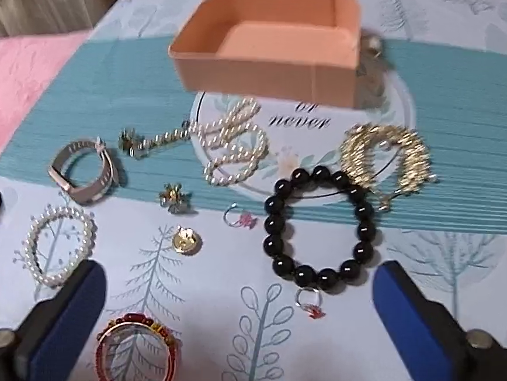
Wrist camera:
depth at the jewelry at (304, 277) ... 0.216 metres
camera range to the peach tray at (243, 41) ... 0.387 metres
breadth of the jewelry at (304, 277) ... 0.076 metres
